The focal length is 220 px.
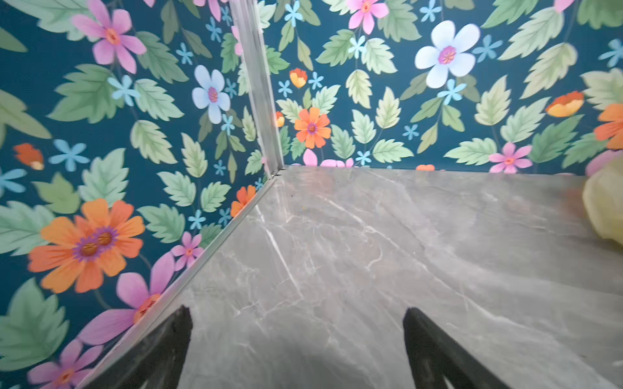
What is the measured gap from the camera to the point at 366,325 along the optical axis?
0.678ft

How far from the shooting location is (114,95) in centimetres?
26.0

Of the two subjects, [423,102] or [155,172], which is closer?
[155,172]

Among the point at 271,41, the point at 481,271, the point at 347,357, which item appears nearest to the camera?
the point at 347,357

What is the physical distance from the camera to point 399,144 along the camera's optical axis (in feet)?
1.477

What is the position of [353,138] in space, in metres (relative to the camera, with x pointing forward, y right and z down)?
(0.481, 0.112, -0.116)

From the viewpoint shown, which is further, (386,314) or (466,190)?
(466,190)

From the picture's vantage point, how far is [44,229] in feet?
0.703

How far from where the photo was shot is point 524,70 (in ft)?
1.096

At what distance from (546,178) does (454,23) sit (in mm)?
272

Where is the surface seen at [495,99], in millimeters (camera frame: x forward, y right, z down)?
(361, 322, -149)

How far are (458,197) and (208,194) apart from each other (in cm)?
42.2

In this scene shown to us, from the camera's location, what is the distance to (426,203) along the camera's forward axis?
342mm

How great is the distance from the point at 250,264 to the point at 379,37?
0.410 m

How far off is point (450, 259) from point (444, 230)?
0.161 ft

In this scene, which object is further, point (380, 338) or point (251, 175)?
point (251, 175)

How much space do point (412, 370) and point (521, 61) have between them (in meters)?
0.457

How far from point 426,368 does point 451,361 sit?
1.7 centimetres

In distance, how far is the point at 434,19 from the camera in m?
0.344

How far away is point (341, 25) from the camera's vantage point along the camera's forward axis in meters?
0.393

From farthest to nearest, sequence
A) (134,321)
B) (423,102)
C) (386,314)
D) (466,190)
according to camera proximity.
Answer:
(423,102), (466,190), (134,321), (386,314)

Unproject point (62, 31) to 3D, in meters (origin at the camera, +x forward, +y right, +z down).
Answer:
(0.216, -0.239, -0.152)

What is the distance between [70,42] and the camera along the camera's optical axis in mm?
222
